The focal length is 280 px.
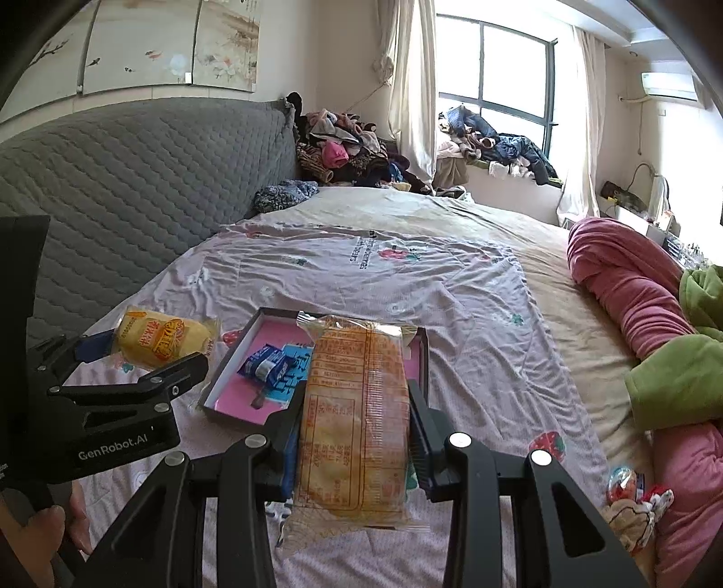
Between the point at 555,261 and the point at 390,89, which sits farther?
the point at 390,89

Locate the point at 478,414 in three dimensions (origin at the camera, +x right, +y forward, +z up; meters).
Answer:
(0.171, 0.353, -0.139)

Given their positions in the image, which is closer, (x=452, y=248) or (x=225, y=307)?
(x=225, y=307)

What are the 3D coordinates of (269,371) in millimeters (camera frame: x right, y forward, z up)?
(-130, 386, -80)

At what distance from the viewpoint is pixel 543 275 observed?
2.367 ft

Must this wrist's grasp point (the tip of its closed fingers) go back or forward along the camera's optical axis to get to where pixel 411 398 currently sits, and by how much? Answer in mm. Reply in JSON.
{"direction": "back", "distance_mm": 30}

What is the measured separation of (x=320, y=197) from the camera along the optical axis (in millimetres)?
1326

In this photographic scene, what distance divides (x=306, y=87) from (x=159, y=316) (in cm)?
262.1

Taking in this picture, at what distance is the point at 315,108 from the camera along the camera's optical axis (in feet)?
6.684

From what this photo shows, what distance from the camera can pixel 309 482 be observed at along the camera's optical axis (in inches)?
2.92

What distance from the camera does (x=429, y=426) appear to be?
0.083 metres

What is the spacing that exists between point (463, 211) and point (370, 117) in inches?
61.32

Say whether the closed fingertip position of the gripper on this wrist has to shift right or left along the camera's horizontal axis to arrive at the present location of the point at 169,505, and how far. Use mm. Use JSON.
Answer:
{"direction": "left", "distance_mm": 47}

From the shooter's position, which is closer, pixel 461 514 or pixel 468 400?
pixel 461 514

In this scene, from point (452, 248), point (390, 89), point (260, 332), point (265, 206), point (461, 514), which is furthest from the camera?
point (390, 89)

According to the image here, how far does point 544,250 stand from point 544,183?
192.1 centimetres

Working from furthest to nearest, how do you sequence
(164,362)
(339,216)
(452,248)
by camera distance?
(339,216) > (452,248) > (164,362)

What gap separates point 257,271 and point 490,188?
252.2cm

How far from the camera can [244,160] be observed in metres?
1.050

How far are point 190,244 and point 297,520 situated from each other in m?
1.004

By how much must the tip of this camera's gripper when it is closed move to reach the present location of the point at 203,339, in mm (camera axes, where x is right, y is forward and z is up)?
(-107, 38, 21)

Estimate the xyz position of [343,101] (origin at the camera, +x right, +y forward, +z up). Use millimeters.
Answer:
(-144, 1993, 1971)

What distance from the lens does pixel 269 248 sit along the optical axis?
74.9cm

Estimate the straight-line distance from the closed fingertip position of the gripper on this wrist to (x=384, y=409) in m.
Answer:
0.036

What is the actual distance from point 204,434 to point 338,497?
1.110 feet

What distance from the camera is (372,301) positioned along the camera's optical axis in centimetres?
55.5

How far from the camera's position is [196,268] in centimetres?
65.9
